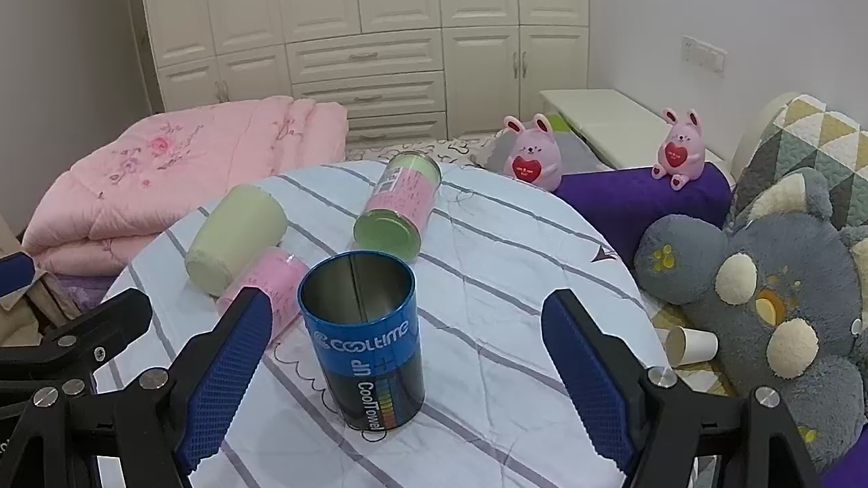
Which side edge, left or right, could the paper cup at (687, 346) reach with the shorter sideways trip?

right

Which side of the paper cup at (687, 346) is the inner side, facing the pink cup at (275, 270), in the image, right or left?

left

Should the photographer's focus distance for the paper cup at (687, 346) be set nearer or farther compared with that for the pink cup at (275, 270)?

farther

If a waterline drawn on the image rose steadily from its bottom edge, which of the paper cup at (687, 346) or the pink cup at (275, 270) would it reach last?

the pink cup

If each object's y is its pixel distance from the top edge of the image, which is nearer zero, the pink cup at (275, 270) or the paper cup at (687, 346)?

the pink cup

